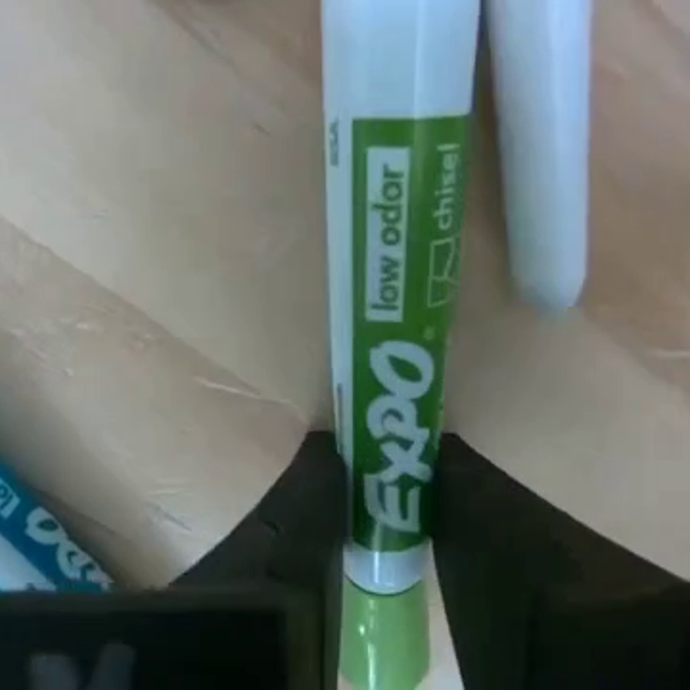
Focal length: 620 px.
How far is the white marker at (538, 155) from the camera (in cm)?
7.2
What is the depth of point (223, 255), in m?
0.092
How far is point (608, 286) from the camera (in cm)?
9.1
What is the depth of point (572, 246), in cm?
8.3
